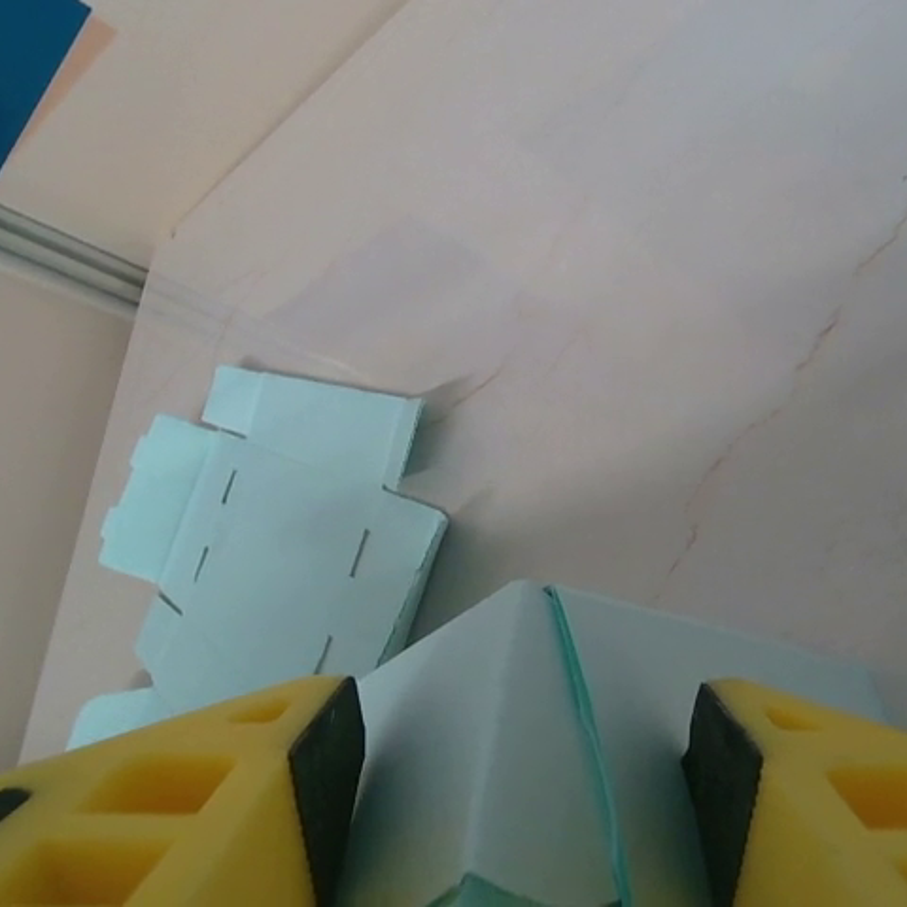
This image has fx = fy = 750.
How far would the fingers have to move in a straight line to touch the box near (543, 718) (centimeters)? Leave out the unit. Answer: 0.7
